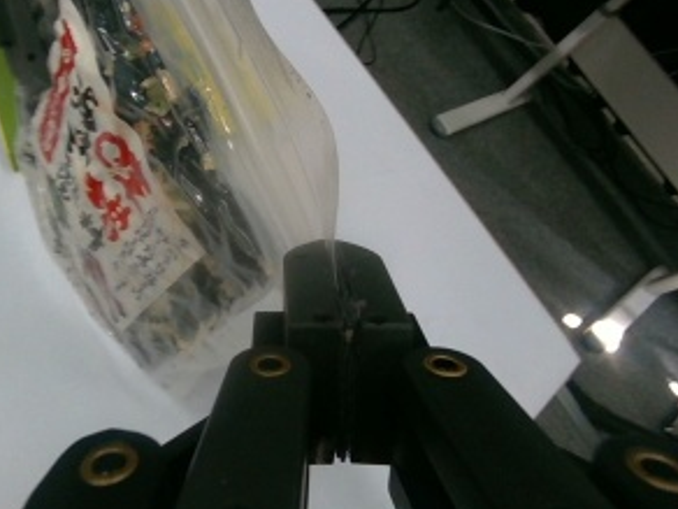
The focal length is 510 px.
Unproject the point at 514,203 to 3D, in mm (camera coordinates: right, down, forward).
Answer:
(527, -155, 1617)

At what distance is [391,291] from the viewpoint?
0.295 ft

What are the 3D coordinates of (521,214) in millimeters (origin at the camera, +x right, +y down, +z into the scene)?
(544, -119, 1609)

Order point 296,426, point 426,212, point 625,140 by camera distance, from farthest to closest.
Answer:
1. point 625,140
2. point 426,212
3. point 296,426

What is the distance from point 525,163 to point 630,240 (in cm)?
45.5

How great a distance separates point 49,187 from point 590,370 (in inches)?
61.14

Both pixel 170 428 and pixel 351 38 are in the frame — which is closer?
pixel 170 428

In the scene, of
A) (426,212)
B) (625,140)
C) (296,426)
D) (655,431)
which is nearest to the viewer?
(296,426)

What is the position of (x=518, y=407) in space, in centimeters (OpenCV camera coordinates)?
(2.2, 1.9, 6.6)

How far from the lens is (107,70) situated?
0.567 feet

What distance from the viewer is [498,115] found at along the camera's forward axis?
1745mm

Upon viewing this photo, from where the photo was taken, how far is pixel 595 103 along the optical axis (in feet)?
6.43

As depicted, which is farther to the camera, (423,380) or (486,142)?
(486,142)

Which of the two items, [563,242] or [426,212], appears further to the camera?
[563,242]

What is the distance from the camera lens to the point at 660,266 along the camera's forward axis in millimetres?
1837

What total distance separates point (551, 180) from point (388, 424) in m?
1.82

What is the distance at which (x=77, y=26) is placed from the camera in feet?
0.57

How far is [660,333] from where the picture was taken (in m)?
1.69

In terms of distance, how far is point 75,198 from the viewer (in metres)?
0.19

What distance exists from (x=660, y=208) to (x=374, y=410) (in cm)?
219.6

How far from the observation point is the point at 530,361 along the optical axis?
1.532ft

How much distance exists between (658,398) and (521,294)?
1349 mm

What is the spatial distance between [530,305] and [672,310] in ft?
5.13
